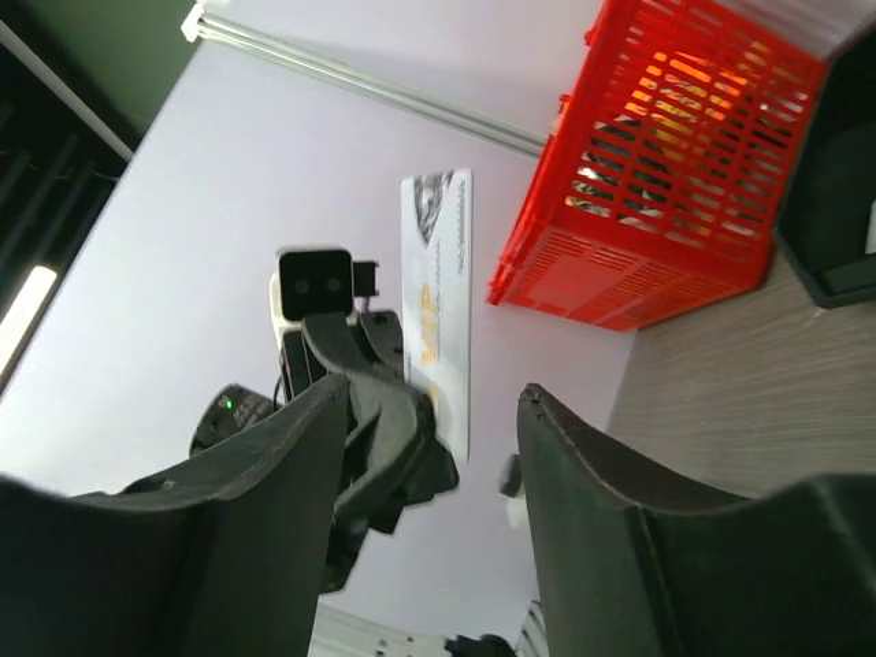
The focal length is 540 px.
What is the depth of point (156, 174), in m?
0.905
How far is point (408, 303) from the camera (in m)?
0.213
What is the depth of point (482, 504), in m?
0.852
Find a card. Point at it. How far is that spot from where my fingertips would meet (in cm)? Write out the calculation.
Where the fingertips would meet: at (430, 392), depth ≈ 14.9 cm
Card: at (438, 308), depth ≈ 19.3 cm
Ahead = object depth − fingertip depth = 19.3 − 14.9 = 4.4 cm
Right of the fingertips ≈ 0.2 cm
Down from the fingertips ≈ -2.5 cm
Distance = √(ahead² + right² + down²) = √(4.4² + 0.2² + (-2.5)²) = 5.1 cm
